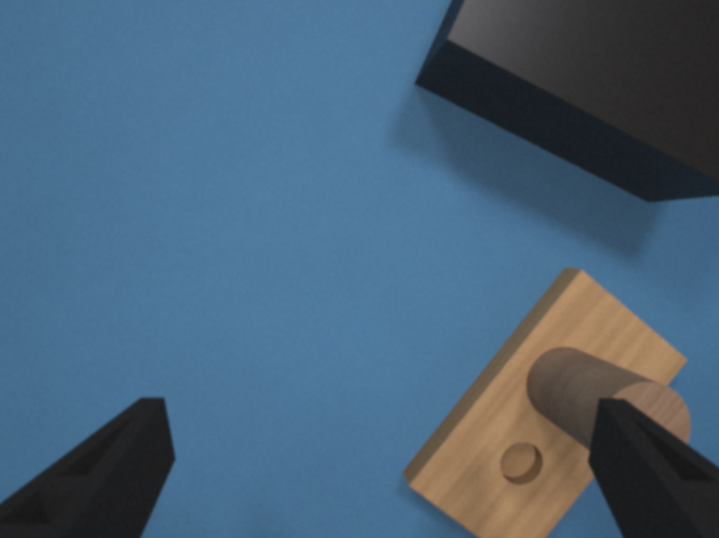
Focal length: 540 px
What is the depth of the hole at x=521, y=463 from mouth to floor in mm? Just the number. 5
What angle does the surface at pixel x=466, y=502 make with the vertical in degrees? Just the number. 90
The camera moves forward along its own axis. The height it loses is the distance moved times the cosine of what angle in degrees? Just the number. 7
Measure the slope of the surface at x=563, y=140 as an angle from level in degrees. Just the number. 90
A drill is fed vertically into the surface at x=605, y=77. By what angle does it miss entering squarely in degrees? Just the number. 0
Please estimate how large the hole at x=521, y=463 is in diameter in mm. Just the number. 13
